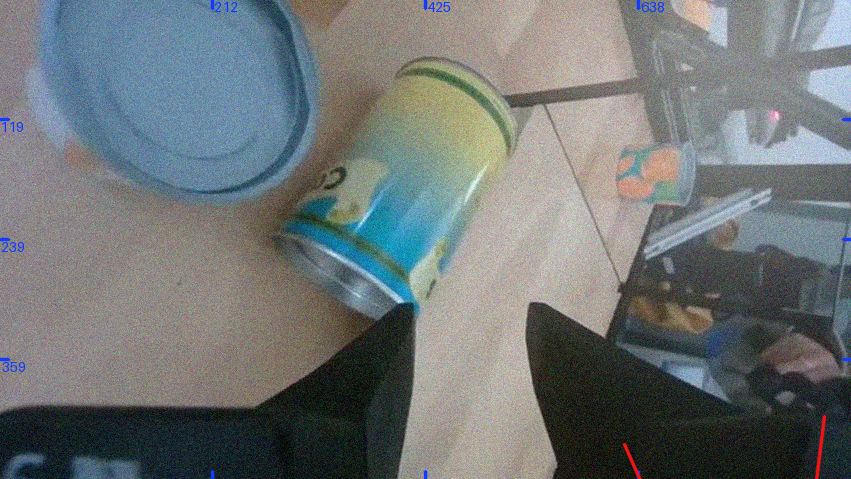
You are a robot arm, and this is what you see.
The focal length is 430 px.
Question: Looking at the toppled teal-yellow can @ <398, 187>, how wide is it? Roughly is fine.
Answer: 6 cm

